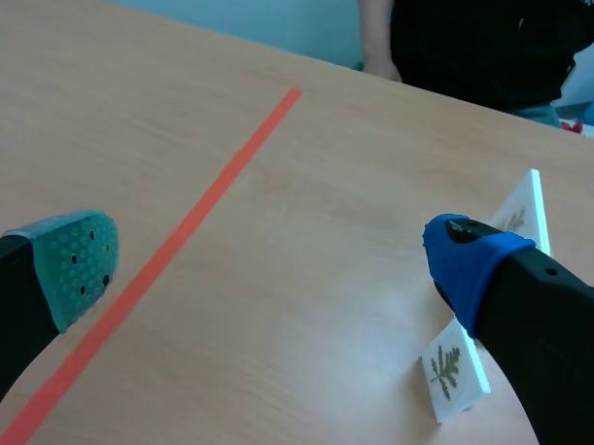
the surface at <265, 387> depth (from camera): 332 millimetres
the surface at <393, 378> vs the small card at <449, 370> closest: The small card at <449, 370>
nearer the camera, the surface at <239, 259> or the surface at <367, 423>: The surface at <367, 423>
the surface at <231, 241> camera distance: 420 millimetres
the surface at <349, 107> depth value: 574 millimetres
